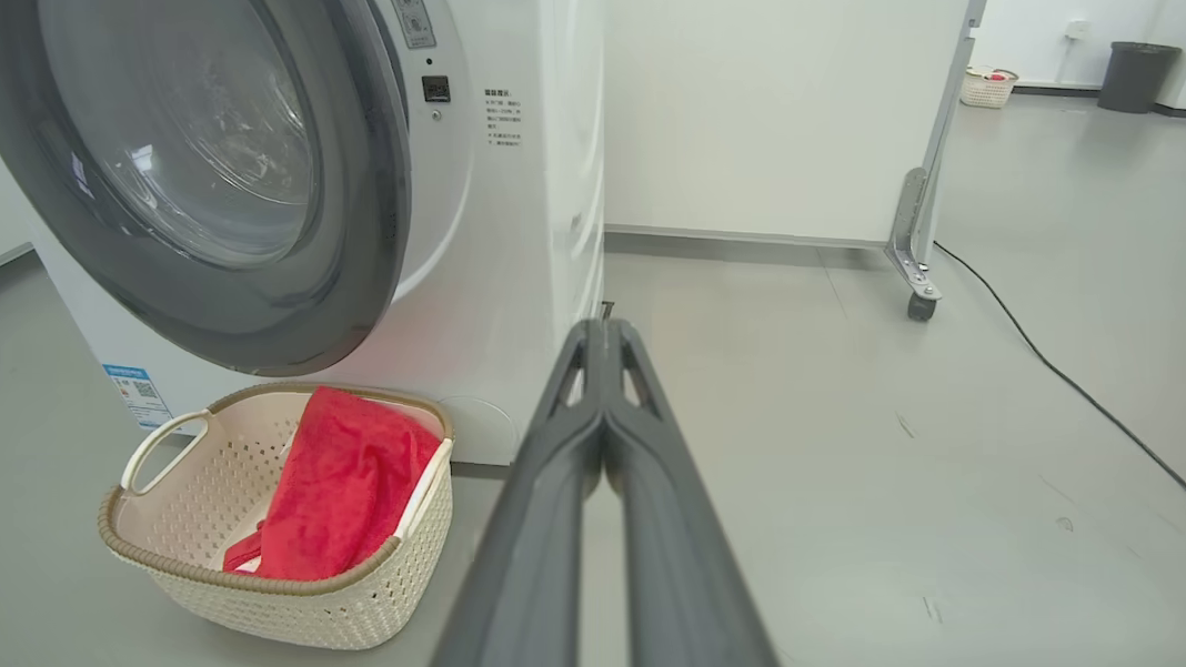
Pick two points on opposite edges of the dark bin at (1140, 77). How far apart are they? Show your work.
Actual size ~ 22.9 cm
Endpoints: (1107, 69), (1164, 84)
Apparent size = sqrt((1164 - 1107)**2 + (84 - 69)**2) = 59 px
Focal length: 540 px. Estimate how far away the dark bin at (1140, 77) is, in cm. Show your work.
Depth = focal length * actual size / apparent size = 540 * 22.9 / 59 = 209.6 cm
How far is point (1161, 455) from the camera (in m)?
0.681
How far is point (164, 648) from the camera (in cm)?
49.5
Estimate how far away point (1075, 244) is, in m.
1.220
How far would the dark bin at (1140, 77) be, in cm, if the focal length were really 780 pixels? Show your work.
Depth = focal length * actual size / apparent size = 780 * 22.9 / 59 = 302.7 cm
